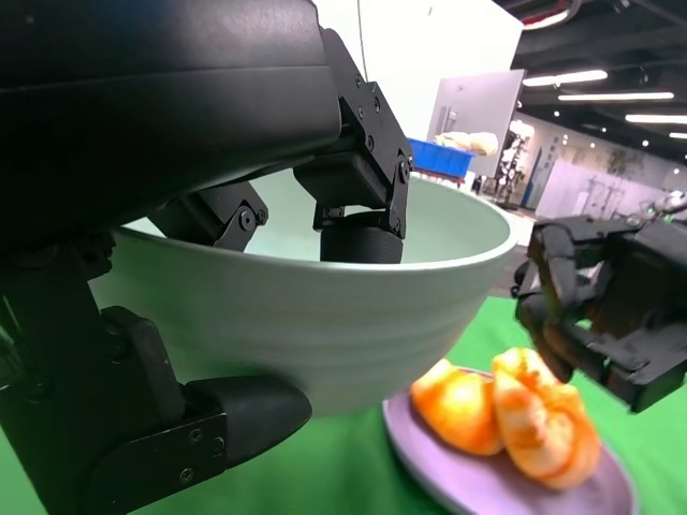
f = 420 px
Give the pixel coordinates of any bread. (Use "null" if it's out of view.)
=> [506, 413]
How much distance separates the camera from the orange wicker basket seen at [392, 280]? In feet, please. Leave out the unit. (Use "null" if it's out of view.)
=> null
